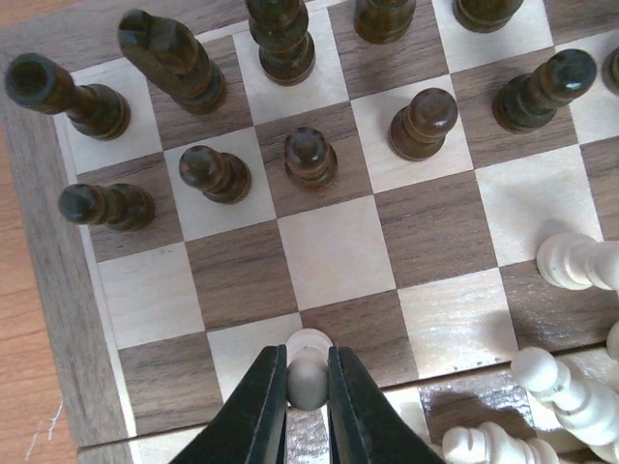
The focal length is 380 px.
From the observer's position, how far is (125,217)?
11.0 cm

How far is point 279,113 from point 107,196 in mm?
55

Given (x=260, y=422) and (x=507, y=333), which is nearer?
(x=260, y=422)

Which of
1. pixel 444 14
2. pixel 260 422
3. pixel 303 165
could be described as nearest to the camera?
pixel 260 422

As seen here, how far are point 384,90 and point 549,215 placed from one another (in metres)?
0.061

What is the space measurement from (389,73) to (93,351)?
0.129m

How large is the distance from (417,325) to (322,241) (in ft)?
0.125

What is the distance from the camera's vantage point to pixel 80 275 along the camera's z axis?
0.124m

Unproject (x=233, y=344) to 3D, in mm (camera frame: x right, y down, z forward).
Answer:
(-23, 35, 119)

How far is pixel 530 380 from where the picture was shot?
9.8 cm

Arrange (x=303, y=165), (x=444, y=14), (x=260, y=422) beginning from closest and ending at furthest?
1. (x=260, y=422)
2. (x=303, y=165)
3. (x=444, y=14)

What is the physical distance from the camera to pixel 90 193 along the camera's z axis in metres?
0.096

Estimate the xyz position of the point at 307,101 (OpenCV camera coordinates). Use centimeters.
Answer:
(0.0, -4.1, 11.6)

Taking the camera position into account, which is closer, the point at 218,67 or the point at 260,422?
the point at 260,422

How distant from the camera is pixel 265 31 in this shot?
0.088m

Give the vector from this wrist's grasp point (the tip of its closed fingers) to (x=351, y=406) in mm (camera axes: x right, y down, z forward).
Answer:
(7, -6, -33)

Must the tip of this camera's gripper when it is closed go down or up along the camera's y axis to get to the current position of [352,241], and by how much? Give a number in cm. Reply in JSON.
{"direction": "up", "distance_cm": 3.2}

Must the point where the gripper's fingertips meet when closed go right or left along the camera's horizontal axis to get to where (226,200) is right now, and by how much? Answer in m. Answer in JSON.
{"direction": "left", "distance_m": 0.024}

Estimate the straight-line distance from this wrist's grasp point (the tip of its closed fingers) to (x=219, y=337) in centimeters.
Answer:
3.7

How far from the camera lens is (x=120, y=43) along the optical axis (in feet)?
0.276

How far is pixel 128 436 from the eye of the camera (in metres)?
0.123

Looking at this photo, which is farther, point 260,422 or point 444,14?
point 444,14

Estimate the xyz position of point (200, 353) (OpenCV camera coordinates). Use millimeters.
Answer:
(-34, 38, 120)

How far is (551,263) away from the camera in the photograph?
0.104 m

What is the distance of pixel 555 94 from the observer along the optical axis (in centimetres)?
8.8

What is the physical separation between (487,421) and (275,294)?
72 millimetres

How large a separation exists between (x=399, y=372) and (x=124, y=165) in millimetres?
109
